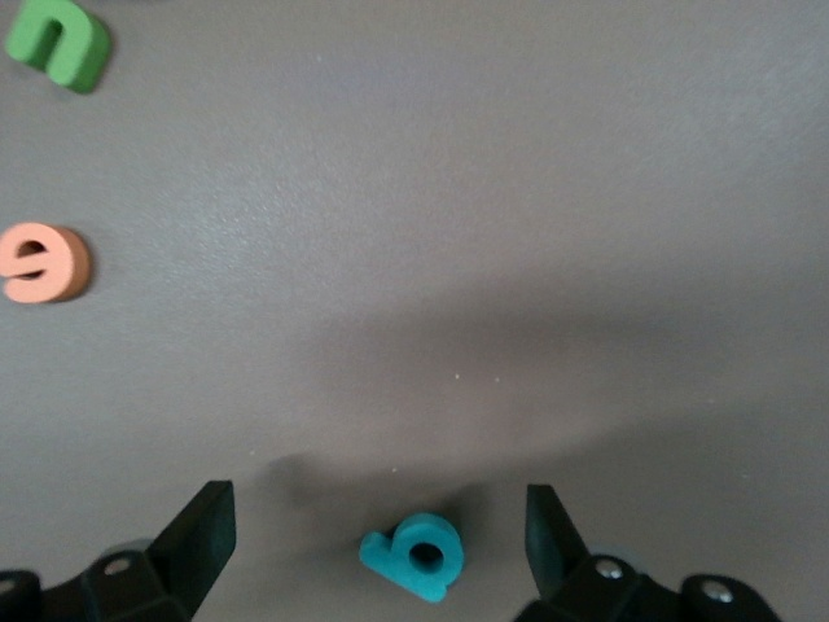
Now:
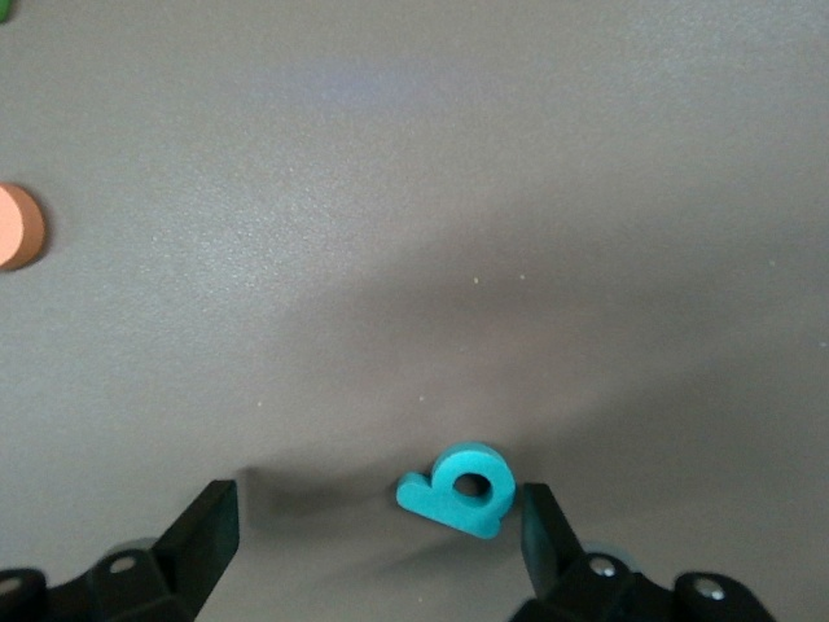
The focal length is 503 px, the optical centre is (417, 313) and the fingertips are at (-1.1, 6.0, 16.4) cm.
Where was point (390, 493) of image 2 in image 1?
[354, 548]
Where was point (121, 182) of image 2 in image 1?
[160, 222]
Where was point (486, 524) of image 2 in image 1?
[434, 589]
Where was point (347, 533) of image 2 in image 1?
[311, 578]
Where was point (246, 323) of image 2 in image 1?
[258, 349]
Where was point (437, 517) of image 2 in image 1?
[391, 577]
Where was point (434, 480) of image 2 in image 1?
[394, 544]
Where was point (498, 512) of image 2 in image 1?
[445, 580]
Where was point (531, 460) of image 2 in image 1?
[484, 532]
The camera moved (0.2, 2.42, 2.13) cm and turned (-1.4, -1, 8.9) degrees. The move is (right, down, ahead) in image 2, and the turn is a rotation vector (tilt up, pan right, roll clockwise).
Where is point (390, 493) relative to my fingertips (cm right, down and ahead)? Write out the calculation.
Same point in image 1: (354, 548)
Lens distortion: small
With the camera's turn undone = (354, 548) rotated by (1.4, 1, -8.9) degrees = (399, 539)
Shift in y = 539 - 493 = 46 px
Pixels from centre = 539 - 313 = 226 px
Depth = (focal length * move down - pixels from centre * move ahead) / shift = (503 * 2.42 - 226 * 2.13) / 46 = (1217.26 - 481.38) / 46 = 735.88 / 46 = 16.0 cm
Right of the camera = (x - centre x) * depth / focal length = (390 - 417) * 16.0 / 503 = -0.9 cm
Down from the camera = (y - centre y) * depth / focal length = (493 - 313) * 16.0 / 503 = 5.7 cm
From the fingertips = (right, down, depth) - fingertips = (-0.9, 5.7, 16.0) - (-1.1, 6.0, 16.4) = (0.2, -0.3, -0.4) cm
Is that point where the fingertips would close? yes
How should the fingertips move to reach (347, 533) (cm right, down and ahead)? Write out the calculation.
Same point in image 1: (311, 578)
Lens distortion: small
With the camera's turn undone = (311, 578) rotated by (1.4, 1, -8.9) degrees = (362, 574)
Shift in y = 574 - 533 = 41 px
Pixels from centre = 574 - 313 = 261 px
Depth = (focal length * move down - pixels from centre * move ahead) / shift = (503 * 2.42 - 261 * 2.13) / 41 = (1217.26 - 555.93) / 41 = 661.33 / 41 = 16.1 cm
Right of the camera = (x - centre x) * depth / focal length = (347 - 417) * 16.1 / 503 = -2.2 cm
Down from the camera = (y - centre y) * depth / focal length = (533 - 313) * 16.1 / 503 = 7.0 cm
From the fingertips = (right, down, depth) - fingertips = (-2.2, 7.0, 16.1) - (-1.1, 6.0, 16.4) = (-1.1, 1.0, -0.3) cm
Is that point where the fingertips would close? maybe
